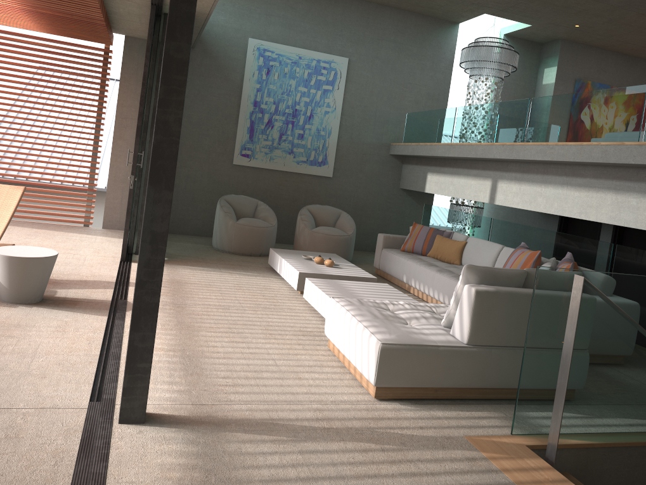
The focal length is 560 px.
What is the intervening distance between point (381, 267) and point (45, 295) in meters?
4.21

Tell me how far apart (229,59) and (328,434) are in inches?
282

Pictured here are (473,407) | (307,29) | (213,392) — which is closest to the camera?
(213,392)

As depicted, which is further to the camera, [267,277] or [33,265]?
[267,277]

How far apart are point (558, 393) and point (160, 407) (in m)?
2.13

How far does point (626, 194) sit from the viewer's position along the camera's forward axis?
535 cm

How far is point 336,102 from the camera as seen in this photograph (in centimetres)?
939

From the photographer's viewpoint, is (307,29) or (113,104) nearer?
(307,29)

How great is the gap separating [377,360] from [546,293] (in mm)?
1050

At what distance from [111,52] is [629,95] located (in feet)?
23.0

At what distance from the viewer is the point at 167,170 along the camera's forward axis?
265cm

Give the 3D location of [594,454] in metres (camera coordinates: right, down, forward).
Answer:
(1.58, 1.22, 3.36)

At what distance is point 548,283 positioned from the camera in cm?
320

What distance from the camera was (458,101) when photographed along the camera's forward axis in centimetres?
1026

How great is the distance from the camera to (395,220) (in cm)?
1012

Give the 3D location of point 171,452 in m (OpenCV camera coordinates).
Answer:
(-0.68, 0.94, 2.60)

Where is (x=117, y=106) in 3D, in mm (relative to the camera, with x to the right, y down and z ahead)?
(-3135, -2078, 8408)

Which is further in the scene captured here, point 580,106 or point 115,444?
point 580,106

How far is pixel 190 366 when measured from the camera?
3.63m

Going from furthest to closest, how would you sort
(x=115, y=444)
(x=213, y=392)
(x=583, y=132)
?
(x=583, y=132), (x=213, y=392), (x=115, y=444)

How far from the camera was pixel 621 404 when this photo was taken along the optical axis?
3510mm

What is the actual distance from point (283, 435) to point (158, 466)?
66 cm

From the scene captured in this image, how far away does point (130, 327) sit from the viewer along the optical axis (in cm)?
273
